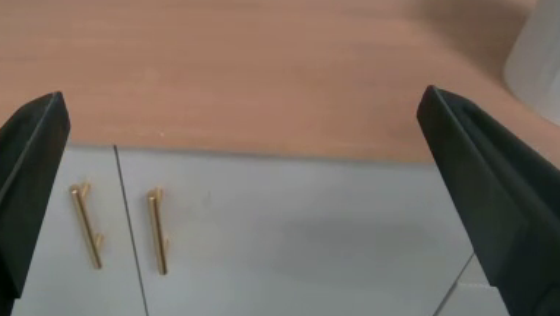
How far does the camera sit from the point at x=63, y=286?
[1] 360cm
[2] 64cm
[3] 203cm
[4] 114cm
[2] 64cm
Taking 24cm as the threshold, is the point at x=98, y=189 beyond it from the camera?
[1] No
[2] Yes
[2] Yes
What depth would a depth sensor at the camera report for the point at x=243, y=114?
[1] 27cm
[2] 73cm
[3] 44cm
[3] 44cm
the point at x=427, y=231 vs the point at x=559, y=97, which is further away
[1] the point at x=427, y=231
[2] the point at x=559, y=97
[1] the point at x=427, y=231
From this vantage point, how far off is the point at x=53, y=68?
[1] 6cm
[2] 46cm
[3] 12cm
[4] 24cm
[2] 46cm
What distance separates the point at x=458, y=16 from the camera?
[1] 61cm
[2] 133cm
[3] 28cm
[1] 61cm
